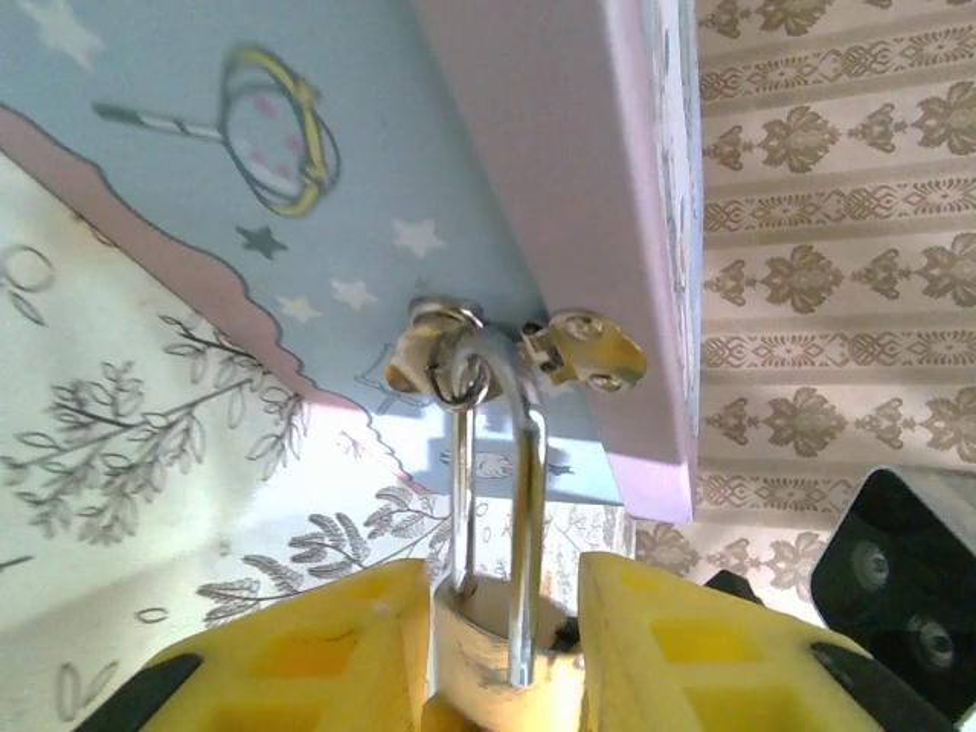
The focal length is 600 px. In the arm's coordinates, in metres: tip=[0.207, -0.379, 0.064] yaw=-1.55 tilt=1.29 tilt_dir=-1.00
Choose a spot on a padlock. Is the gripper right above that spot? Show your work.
Padlock: pixel (490, 687)
Where the gripper would land: (257, 561)
Error right in the image ~ 0.008 m
Error up in the image ~ -0.020 m
Image right, in the arm's axes = (cos(yaw), sin(yaw)) = (cos(-1.55), sin(-1.55)) = (0.021, -1.000)
Image up, in the arm's axes = (-sin(yaw), cos(yaw)) = (1.000, 0.021)
Move = error right * image right + error up * image up = 0.008 * (0.021, -1.000) + (-0.020) * (1.000, 0.021) = (-0.020, -0.008) m
New position = tip + move = (0.207, -0.379) + (-0.020, -0.008) = (0.187, -0.387) m
Length of the move = sqrt((-0.020)**2 + (-0.008)**2) = 0.022 m
Lined up (within 0.02 m)? 0.022 >= 0.02, so no
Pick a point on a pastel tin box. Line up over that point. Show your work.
Pastel tin box: pixel (313, 166)
Where the gripper would land: (257, 561)
Error right in the image ~ -0.039 m (measured in the arm's xy plane; from this camera angle, the point appears right of the landing spot)
Error up in the image ~ 0.054 m
Image right, in the arm's axes = (cos(yaw), sin(yaw)) = (cos(-1.55), sin(-1.55)) = (0.021, -1.000)
Image up, in the arm's axes = (-sin(yaw), cos(yaw)) = (1.000, 0.021)
Move = error right * image right + error up * image up = -0.039 * (0.021, -1.000) + 0.054 * (1.000, 0.021) = (0.053, 0.040) m
New position = tip + move = (0.207, -0.379) + (0.053, 0.040) = (0.260, -0.339) m
Length of the move = sqrt(0.053**2 + 0.040**2) = 0.066 m
Already lined up (within 0.02 m)? 0.066 >= 0.02, so no
